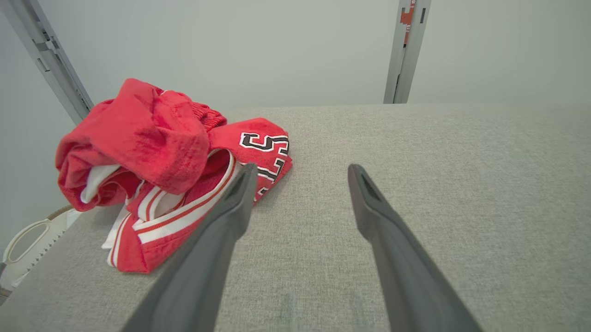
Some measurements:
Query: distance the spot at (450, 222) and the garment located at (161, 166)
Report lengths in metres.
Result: It's about 0.240 meters.
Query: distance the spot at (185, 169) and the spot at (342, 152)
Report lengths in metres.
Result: It's about 0.189 meters.
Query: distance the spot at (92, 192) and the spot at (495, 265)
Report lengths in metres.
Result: It's about 0.341 meters.
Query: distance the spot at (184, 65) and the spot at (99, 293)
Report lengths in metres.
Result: It's about 0.636 meters.
